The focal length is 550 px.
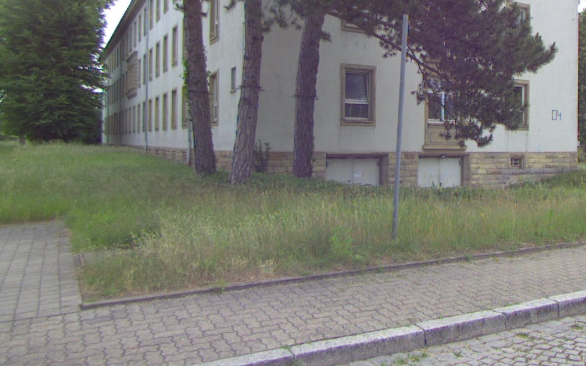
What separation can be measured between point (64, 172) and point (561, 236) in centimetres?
1337

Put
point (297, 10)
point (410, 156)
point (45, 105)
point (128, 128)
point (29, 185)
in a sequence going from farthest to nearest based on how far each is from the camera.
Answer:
1. point (128, 128)
2. point (45, 105)
3. point (410, 156)
4. point (29, 185)
5. point (297, 10)

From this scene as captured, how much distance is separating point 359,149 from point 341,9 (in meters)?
11.1

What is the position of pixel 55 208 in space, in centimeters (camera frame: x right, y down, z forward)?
(-414, 40, 1060)

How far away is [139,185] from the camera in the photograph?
43.7 feet

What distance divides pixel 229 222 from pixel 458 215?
11.0ft

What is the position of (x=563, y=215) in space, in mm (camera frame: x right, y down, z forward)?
(4229, 522, 8091)

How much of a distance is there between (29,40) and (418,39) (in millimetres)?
38046

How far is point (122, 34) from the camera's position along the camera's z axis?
55308 millimetres

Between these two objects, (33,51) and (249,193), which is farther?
(33,51)

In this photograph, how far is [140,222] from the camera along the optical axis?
24.8 feet

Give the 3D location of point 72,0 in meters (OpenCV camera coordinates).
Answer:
(-17.16, -13.93, 45.52)

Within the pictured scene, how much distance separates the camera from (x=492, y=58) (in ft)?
42.6

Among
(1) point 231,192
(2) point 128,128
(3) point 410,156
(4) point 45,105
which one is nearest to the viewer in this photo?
(1) point 231,192

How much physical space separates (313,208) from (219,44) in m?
16.8

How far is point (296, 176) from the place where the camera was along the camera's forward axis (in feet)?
44.8

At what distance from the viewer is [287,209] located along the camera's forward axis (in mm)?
7854

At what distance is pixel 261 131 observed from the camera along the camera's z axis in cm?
1941

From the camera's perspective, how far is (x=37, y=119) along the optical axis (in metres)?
44.2

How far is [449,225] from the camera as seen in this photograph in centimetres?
754

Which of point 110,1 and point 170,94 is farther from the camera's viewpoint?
point 110,1

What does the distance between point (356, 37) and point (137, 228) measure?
15.0m

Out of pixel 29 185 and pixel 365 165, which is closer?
pixel 29 185
